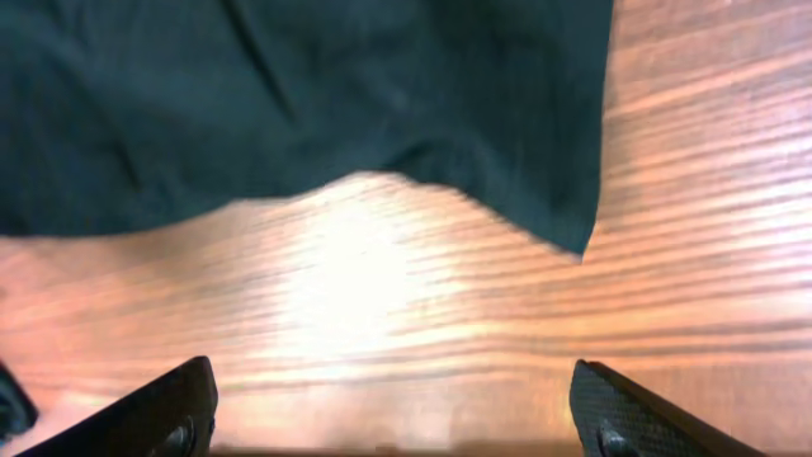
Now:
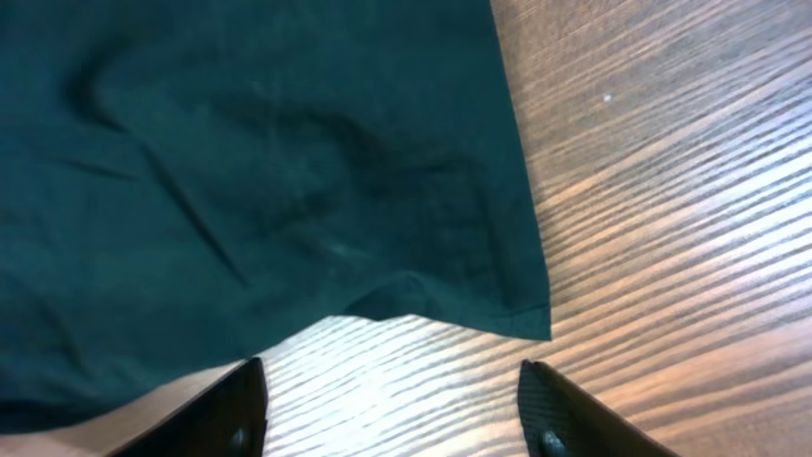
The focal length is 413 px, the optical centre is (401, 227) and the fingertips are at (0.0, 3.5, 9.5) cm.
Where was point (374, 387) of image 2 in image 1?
[388, 263]
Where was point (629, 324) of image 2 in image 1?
[659, 254]
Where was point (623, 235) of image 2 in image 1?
[687, 161]
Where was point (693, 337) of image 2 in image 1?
[717, 280]
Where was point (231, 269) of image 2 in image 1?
[280, 102]
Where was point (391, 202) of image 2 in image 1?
[464, 60]
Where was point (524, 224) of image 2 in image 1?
[589, 125]
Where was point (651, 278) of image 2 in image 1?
[698, 213]
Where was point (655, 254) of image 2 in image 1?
[712, 188]
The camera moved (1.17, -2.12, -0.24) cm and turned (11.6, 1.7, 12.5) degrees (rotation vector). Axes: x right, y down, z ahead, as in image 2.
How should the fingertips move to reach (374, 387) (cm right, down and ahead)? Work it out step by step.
Match in image 1: (388, 263)
Lens distortion: small
Corrected for the turn = (388, 263) rotated by (-11.6, -1.7, -12.5) degrees = (393, 353)
Parallax in y = 353 - 387 = -34 px
Pixels from centre = 353 - 227 = 126 px
Depth = (focal length * move down - pixels from centre * move ahead) / parallax = (413 * (-2.12) - 126 * (-0.24)) / (-34) = (-875.56 - (-30.24)) / (-34) = -845.32 / (-34) = 24.9 cm
Right of the camera = (x - centre x) * depth / focal length = (374 - 401) * 24.9 / 413 = -1.6 cm
Down from the camera = (y - centre y) * depth / focal length = (387 - 227) * 24.9 / 413 = 9.6 cm
Offset = (right, down, depth) - fingertips = (-1.6, 9.6, 24.9) - (0.0, 3.5, 9.5) = (-1.6, 6.1, 15.4) cm
If I closed now, would that point be between the fingertips? no
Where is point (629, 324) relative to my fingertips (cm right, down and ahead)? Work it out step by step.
Match in image 1: (659, 254)
Lens distortion: small
Corrected for the turn = (659, 254) rotated by (-11.6, -1.7, -12.5) degrees = (656, 282)
Parallax in y = 282 - 324 = -42 px
Pixels from centre = 282 - 227 = 55 px
Depth = (focal length * move down - pixels from centre * move ahead) / parallax = (413 * (-2.12) - 55 * (-0.24)) / (-42) = (-875.56 - (-13.2)) / (-42) = -862.36 / (-42) = 20.5 cm
Right of the camera = (x - centre x) * depth / focal length = (629 - 401) * 20.5 / 413 = 11.3 cm
Down from the camera = (y - centre y) * depth / focal length = (324 - 227) * 20.5 / 413 = 4.8 cm
Offset = (right, down, depth) - fingertips = (11.3, 4.8, 20.5) - (0.0, 3.5, 9.5) = (11.3, 1.3, 11.0) cm
If I closed now, would that point be between the fingertips? no
